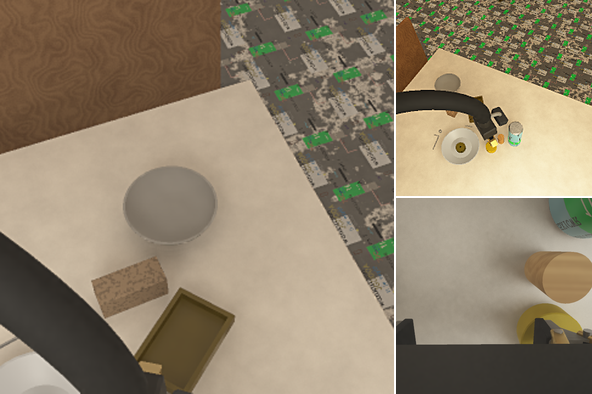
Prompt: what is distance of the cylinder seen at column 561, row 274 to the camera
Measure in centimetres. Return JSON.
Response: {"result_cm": 8.4}

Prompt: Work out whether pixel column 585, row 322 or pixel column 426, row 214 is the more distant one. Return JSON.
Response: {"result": "pixel column 585, row 322"}

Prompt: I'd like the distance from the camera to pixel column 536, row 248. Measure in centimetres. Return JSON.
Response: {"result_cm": 12.6}

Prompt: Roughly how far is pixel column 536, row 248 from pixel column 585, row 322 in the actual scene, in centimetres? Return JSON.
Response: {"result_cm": 7.3}

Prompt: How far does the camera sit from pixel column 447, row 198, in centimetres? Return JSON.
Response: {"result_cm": 11.6}

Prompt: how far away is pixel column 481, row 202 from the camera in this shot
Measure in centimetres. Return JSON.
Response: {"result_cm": 11.8}

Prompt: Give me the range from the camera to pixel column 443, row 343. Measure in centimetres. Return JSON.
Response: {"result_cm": 14.4}

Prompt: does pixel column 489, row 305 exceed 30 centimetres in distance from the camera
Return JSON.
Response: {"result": false}

